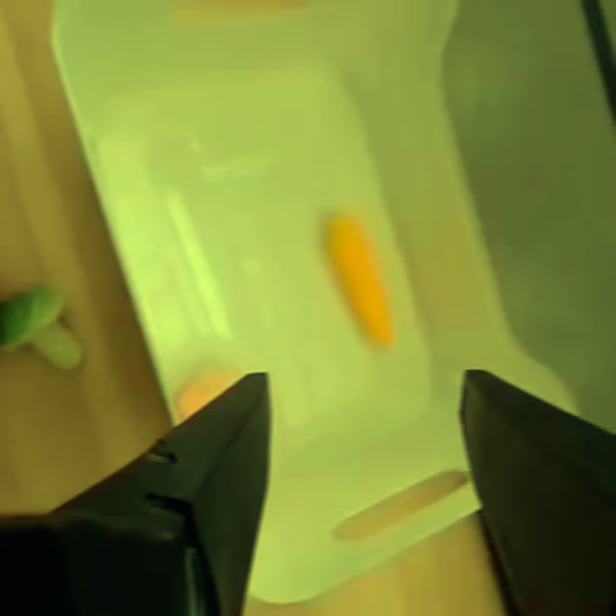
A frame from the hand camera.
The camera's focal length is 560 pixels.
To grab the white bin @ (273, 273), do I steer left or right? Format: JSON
{"answer": "left"}
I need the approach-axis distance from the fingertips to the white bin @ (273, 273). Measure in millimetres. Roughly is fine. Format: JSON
{"answer_mm": 149}
